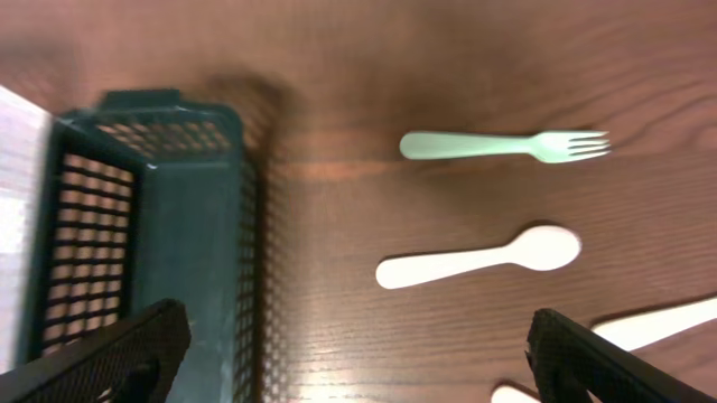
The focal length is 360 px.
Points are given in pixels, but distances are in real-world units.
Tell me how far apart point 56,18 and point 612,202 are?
0.526 meters

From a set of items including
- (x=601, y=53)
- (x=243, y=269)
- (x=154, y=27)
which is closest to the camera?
(x=243, y=269)

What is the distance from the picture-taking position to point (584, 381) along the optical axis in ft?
0.242

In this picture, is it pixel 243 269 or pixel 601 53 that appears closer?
pixel 243 269

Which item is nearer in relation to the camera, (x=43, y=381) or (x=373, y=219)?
(x=43, y=381)

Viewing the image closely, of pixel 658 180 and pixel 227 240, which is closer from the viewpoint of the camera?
pixel 227 240

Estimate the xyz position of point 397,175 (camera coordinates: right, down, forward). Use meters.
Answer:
(0.035, -0.020, 0.302)

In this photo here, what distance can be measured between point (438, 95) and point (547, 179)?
0.371ft

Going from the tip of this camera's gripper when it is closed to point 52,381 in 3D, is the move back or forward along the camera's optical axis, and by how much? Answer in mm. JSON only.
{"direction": "back", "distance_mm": 39}

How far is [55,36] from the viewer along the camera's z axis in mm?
343

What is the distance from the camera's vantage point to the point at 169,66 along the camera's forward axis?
1.085 feet

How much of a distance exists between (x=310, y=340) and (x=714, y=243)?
0.321m

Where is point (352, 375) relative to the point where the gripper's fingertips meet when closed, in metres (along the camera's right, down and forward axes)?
(-0.002, 0.099, 0.182)

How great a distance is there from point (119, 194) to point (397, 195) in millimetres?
226

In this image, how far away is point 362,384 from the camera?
27.5cm

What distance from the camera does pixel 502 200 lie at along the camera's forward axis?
0.293 meters

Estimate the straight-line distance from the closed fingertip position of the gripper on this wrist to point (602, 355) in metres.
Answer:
0.054

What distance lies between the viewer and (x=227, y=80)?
32.5 cm

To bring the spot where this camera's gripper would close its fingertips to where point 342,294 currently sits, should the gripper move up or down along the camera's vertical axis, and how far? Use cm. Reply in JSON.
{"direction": "down", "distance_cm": 4.0}

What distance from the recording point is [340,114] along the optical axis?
12.35 inches

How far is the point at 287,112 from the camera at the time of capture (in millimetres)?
317

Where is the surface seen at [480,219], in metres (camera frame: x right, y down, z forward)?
(0.100, 0.016, 0.292)

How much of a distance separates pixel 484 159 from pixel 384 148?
8.3cm

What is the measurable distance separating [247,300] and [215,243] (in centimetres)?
6.3

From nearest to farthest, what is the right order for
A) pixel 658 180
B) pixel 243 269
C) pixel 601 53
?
pixel 243 269 → pixel 658 180 → pixel 601 53

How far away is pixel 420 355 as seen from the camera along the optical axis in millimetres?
277

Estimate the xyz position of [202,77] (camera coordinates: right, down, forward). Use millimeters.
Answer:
(-138, -110, 327)
